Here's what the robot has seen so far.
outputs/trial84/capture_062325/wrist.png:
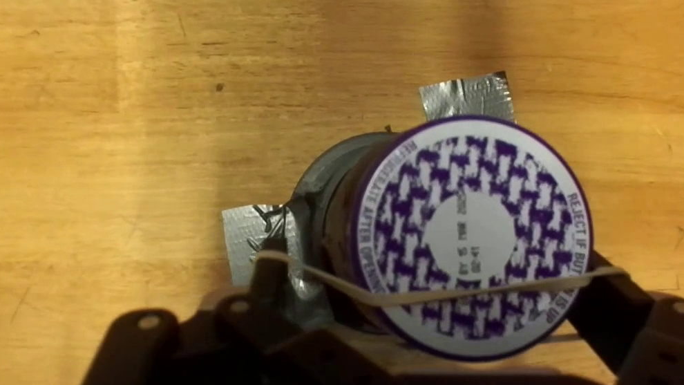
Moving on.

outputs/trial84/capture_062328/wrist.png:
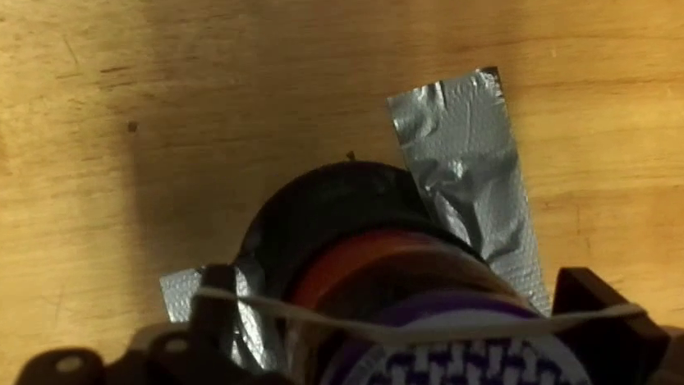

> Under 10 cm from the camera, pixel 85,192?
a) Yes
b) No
b)
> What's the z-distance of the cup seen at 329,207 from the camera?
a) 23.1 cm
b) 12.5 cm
a)
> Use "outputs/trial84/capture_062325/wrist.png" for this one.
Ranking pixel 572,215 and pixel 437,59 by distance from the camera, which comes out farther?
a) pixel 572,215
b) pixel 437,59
b)
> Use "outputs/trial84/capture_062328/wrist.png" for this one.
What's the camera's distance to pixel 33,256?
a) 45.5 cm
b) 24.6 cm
b)
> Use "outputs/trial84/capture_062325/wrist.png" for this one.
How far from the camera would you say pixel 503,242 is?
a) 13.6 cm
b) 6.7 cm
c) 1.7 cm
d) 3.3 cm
a)
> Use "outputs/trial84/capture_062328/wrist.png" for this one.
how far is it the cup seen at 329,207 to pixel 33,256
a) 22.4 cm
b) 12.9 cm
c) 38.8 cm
b)
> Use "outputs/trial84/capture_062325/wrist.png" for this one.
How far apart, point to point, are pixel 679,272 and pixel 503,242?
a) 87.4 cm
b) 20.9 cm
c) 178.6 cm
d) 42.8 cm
b)
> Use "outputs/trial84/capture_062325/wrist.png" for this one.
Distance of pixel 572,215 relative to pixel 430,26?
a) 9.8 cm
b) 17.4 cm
b)
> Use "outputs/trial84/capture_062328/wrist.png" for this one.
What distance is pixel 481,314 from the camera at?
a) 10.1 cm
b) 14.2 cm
b)
